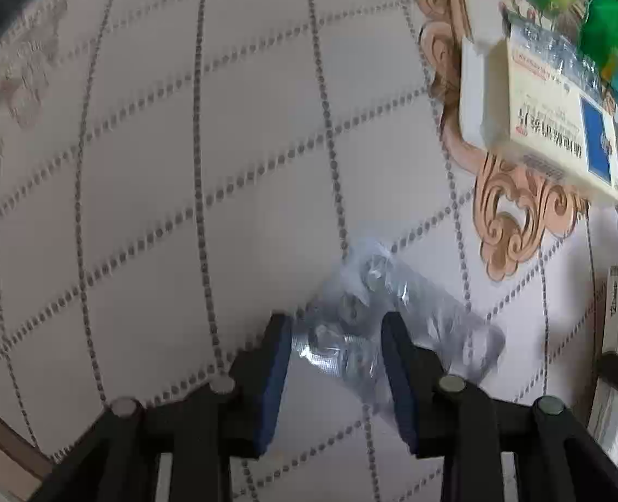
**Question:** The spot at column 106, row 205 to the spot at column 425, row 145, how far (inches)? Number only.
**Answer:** 7

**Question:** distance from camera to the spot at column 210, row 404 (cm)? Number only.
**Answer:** 7

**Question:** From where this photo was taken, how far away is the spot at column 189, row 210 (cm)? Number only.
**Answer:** 16

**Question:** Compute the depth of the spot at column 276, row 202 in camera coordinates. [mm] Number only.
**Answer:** 167

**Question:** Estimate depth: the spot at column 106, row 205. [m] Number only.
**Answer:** 0.15

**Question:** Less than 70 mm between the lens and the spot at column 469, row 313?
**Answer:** No

